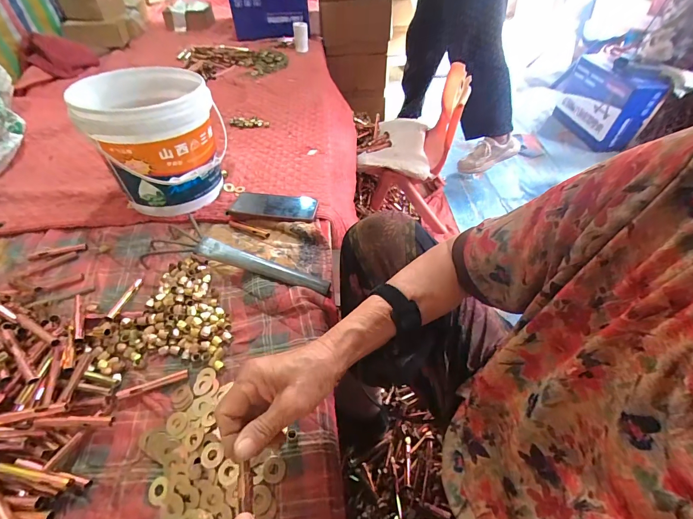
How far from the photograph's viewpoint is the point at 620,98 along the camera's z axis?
5.110 feet

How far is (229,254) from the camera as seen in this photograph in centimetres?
51.4

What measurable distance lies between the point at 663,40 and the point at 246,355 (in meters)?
2.17

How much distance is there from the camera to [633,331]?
212mm

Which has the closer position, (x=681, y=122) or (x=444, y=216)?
(x=444, y=216)

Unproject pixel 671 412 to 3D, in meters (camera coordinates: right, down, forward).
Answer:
(0.177, 0.083, 0.181)

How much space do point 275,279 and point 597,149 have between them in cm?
195.1

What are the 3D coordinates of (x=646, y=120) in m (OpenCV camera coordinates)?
(1.460, -0.676, 1.613)

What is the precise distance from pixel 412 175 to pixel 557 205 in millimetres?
892

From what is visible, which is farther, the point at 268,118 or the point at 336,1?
the point at 336,1

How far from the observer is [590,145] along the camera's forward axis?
1.71 metres

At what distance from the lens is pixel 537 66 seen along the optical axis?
225.0cm

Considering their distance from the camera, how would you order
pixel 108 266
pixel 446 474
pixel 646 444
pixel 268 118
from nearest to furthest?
pixel 646 444 → pixel 446 474 → pixel 108 266 → pixel 268 118

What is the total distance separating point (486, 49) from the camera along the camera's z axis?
46.34 inches

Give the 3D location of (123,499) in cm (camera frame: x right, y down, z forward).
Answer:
(-23.7, 25.5, 35.1)

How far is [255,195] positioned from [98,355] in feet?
1.19

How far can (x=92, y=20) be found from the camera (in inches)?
55.50

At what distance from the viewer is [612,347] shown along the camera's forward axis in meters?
0.22

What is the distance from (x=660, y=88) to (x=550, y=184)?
0.63m

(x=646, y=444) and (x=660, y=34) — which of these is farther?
(x=660, y=34)

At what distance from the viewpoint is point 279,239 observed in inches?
23.00

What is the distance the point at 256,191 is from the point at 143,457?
48.2cm

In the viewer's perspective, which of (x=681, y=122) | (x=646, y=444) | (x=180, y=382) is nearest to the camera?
(x=646, y=444)
